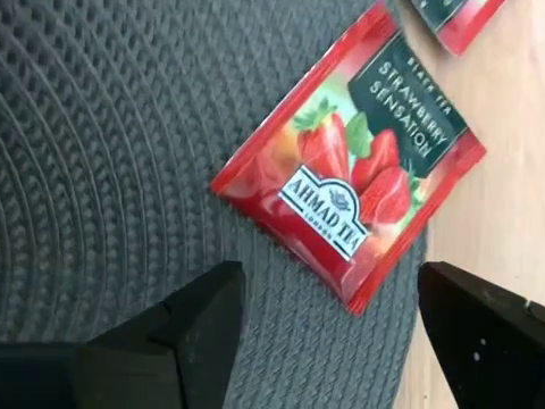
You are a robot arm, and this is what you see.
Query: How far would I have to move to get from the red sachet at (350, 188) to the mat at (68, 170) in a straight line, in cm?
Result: It comes to 7.6 cm.
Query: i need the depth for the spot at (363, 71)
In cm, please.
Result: Around 10.9 cm.
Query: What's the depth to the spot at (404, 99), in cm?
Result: It's roughly 11.3 cm from the lens.
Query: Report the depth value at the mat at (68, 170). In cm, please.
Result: 9.5 cm, roughly.
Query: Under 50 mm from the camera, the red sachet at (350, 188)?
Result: Nope
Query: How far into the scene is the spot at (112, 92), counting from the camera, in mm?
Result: 96 mm, roughly.
